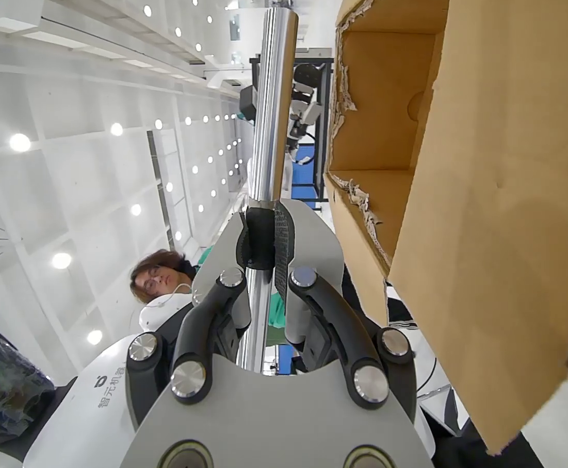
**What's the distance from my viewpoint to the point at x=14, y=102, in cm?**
254.1

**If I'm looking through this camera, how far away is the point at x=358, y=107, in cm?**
38.7

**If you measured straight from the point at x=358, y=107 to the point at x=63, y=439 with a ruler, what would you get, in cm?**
64.1

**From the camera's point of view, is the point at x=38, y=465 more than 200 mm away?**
yes

